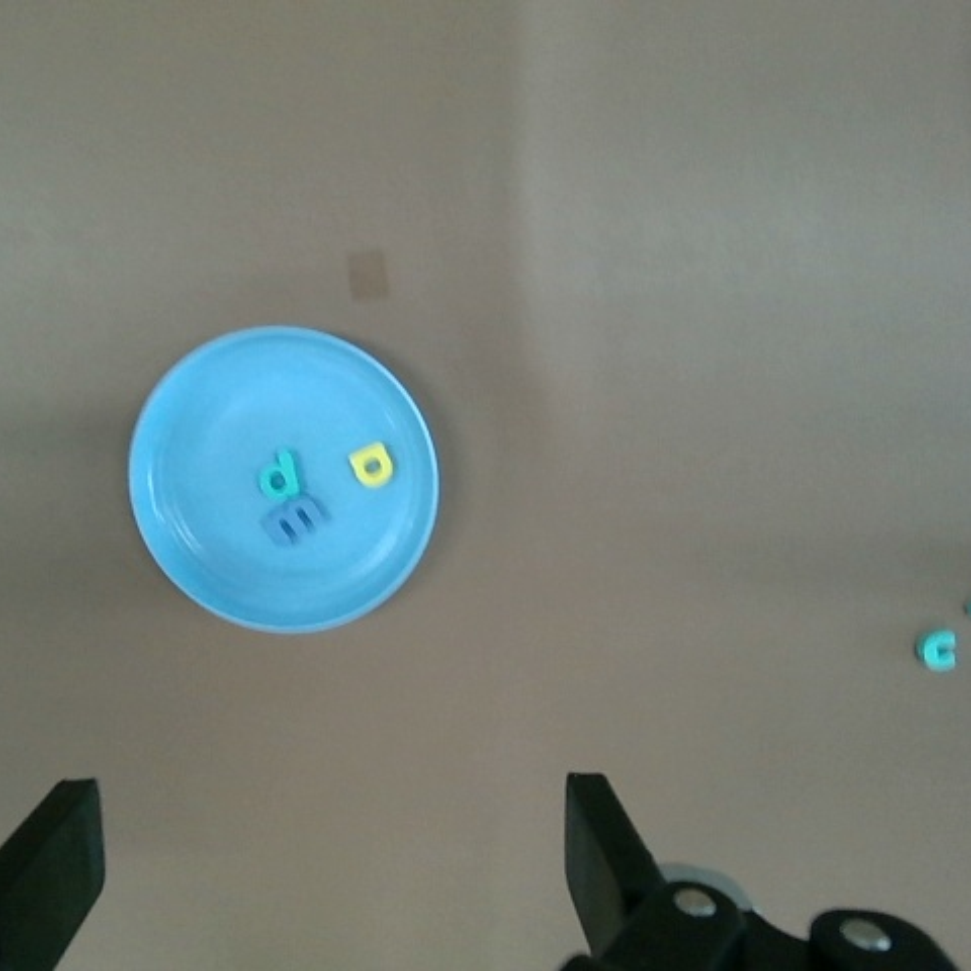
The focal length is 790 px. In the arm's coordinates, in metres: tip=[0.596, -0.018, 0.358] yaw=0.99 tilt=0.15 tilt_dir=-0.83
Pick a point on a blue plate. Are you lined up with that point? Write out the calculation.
Blue plate: pixel (284, 466)
Going straight down, the gripper lands at: (390, 462)
Gap right in the image: about -0.070 m
Gap up in the image: about -0.001 m
Image right, in the arm's axes = (cos(yaw), sin(yaw)) = (cos(0.99), sin(0.99)) = (0.549, 0.836)
Image up, in the arm's axes = (-sin(yaw), cos(yaw)) = (-0.836, 0.549)
Move = gap right * image right + gap up * image up = -0.070 * (0.549, 0.836) + (-0.001) * (-0.836, 0.549) = (-0.038, -0.059) m
New position = tip + move = (0.596, -0.018) + (-0.038, -0.059) = (0.558, -0.077) m
Distance to move = sqrt((-0.038)^2 + (-0.059)^2) = 0.070 m
Lined up (within 0.02 m)? 0.070 >= 0.02, so no
